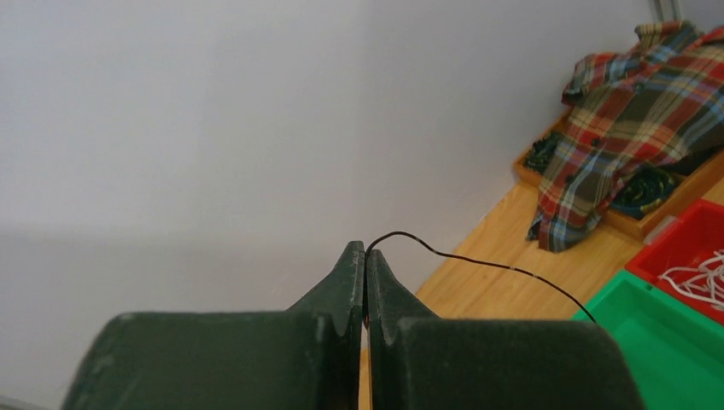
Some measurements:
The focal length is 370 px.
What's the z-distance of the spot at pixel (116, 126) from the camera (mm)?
approx. 437 millimeters
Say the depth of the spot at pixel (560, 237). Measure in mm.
approx. 562 millimeters
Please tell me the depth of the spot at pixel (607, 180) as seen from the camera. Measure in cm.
approx. 47.9 centimeters
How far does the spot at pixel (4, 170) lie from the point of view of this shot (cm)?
approx. 41.1 centimeters
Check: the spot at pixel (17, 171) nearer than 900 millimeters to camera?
yes
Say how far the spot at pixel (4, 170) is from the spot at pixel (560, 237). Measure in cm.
approx. 72.5 centimeters
